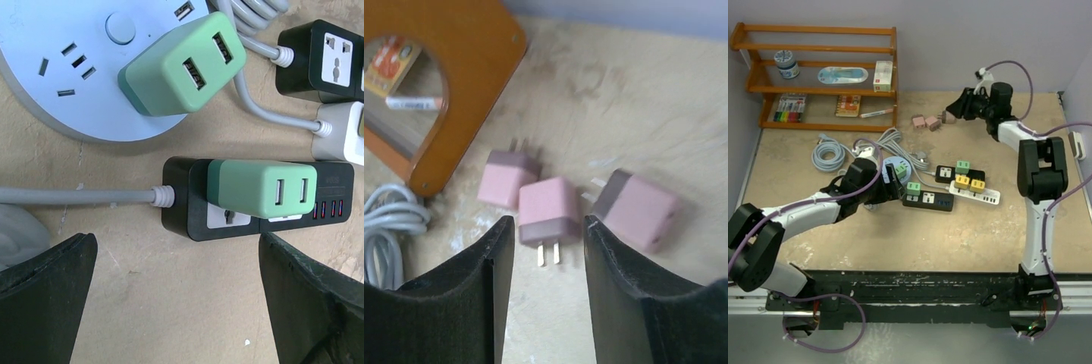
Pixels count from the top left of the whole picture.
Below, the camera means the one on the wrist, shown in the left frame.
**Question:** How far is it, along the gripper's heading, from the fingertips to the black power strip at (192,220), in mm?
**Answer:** 29 mm

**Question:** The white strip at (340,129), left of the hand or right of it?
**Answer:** right

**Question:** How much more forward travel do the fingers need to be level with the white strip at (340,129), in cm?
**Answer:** 12.5 cm

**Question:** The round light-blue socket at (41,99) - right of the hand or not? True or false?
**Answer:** false

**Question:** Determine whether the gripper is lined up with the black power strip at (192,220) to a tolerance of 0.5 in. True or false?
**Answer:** false

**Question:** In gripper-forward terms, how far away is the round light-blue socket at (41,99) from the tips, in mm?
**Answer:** 41 mm

